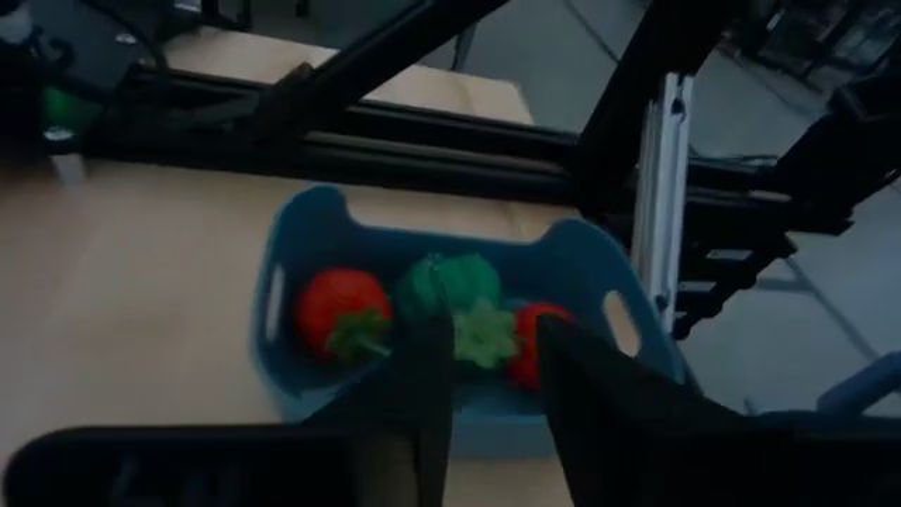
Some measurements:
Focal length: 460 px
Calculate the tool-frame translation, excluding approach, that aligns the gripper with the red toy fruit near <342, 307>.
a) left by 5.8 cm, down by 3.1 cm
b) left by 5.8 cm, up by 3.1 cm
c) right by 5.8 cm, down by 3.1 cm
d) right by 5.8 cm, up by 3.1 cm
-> a
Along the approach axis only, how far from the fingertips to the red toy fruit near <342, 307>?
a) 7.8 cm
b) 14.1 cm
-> a
